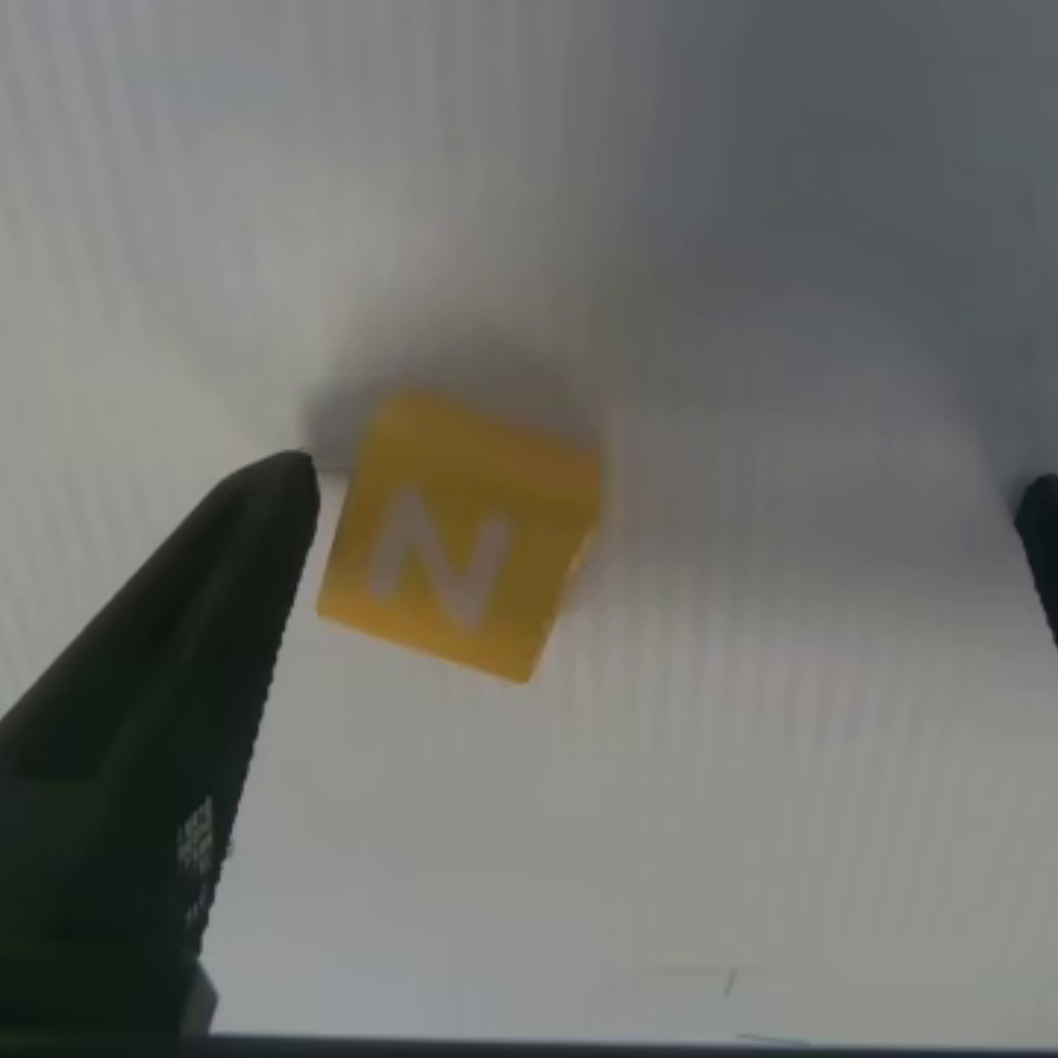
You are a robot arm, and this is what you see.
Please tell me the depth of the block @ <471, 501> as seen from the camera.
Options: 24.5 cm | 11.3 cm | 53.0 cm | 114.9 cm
11.3 cm
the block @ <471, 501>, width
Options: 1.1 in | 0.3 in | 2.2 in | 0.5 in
1.1 in
